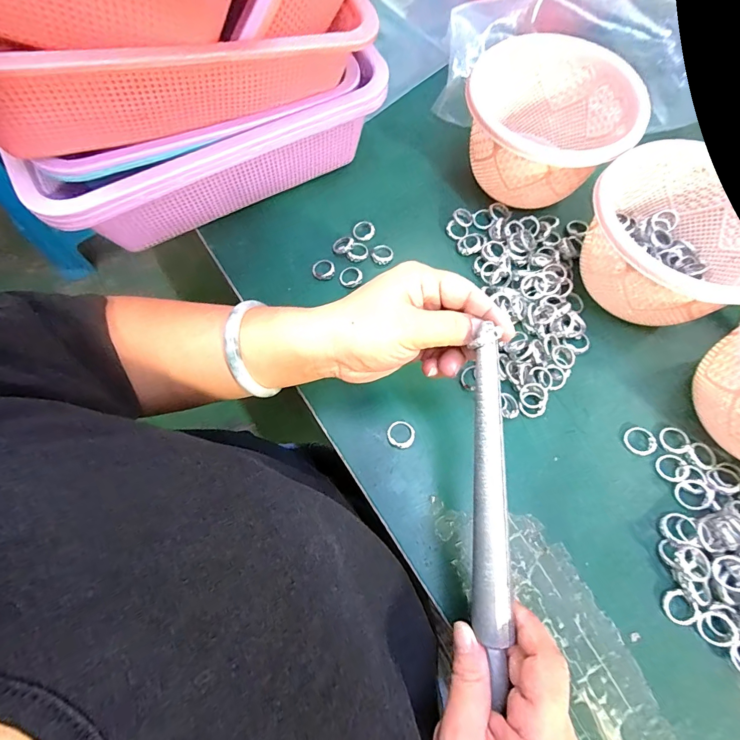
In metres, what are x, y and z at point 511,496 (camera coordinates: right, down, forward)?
(0.109, 0.097, 0.291)

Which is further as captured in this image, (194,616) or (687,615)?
(687,615)

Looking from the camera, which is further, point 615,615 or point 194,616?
point 615,615

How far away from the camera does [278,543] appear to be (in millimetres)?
171

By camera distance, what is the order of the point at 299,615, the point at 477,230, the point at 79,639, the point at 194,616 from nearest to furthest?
the point at 79,639, the point at 194,616, the point at 299,615, the point at 477,230

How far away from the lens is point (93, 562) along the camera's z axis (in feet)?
0.42

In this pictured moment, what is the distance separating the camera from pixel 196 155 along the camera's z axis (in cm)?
28.3

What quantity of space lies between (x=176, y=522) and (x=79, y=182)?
273 millimetres

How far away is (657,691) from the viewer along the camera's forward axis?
9.87 inches

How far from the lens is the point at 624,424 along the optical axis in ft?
1.02

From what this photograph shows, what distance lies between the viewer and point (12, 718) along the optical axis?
4.01 inches

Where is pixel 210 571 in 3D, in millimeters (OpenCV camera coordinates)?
(-63, 79, 149)

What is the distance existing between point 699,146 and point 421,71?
1.026 ft

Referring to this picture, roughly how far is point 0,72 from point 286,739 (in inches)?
13.24

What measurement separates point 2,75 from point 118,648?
28.0 centimetres

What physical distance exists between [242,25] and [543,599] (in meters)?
0.43

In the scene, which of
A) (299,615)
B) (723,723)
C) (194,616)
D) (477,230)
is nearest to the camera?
(194,616)

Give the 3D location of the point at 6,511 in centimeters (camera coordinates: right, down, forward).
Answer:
(-11.5, 4.5, 12.0)

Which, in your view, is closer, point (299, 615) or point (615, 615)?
point (299, 615)

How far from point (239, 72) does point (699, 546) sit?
46.4 cm

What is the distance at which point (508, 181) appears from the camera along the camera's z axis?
1.141 ft

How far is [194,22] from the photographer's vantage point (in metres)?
0.22

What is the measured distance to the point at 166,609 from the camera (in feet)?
0.44
